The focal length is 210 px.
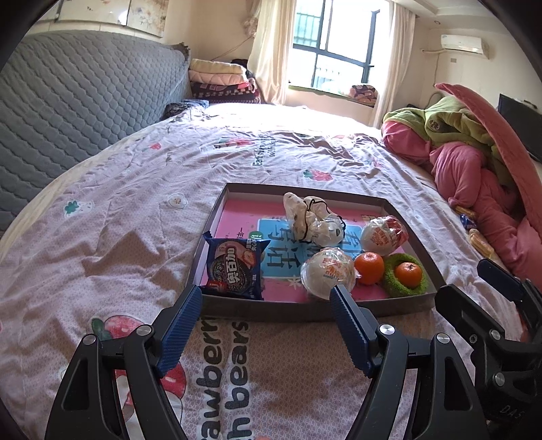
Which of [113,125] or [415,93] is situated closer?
[113,125]

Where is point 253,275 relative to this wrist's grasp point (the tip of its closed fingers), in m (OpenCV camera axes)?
(-0.013, 0.005, 0.061)

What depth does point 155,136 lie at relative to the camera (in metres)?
0.584

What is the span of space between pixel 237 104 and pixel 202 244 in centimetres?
155.6

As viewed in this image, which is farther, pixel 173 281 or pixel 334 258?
pixel 173 281

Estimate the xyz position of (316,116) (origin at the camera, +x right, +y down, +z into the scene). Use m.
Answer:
(0.303, -0.716, 1.133)

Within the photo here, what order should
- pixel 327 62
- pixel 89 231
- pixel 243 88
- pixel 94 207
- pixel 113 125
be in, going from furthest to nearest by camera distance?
pixel 327 62
pixel 243 88
pixel 113 125
pixel 94 207
pixel 89 231

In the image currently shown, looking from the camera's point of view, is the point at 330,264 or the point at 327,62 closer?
the point at 330,264

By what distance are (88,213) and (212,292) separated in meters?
0.294

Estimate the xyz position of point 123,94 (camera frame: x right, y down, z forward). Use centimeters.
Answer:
(-64.0, -61.0, 60.9)

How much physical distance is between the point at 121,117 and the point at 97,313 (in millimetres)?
883

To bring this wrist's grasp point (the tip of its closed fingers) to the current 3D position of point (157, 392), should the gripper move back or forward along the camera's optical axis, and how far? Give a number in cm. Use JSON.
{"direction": "back", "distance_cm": 8.9}

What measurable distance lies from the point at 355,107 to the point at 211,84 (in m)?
2.008

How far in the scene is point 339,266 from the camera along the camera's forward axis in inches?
6.88

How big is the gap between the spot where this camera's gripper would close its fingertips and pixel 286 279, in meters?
0.103

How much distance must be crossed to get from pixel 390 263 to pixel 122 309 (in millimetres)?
312

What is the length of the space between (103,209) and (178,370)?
0.305 m

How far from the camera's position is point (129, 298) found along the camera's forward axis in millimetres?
183

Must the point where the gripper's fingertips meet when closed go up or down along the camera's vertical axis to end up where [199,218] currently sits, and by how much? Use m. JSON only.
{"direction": "up", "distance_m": 0.056}

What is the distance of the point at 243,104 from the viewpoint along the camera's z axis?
1401 millimetres

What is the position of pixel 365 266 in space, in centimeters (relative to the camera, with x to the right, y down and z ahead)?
(11.0, 3.9, 21.4)

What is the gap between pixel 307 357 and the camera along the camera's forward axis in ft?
0.524

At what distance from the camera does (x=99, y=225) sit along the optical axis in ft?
0.831

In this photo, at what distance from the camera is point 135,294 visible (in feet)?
0.623

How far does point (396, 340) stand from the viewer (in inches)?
2.44

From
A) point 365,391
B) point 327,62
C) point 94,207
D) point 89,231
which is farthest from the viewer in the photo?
point 327,62

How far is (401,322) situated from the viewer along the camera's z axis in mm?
186
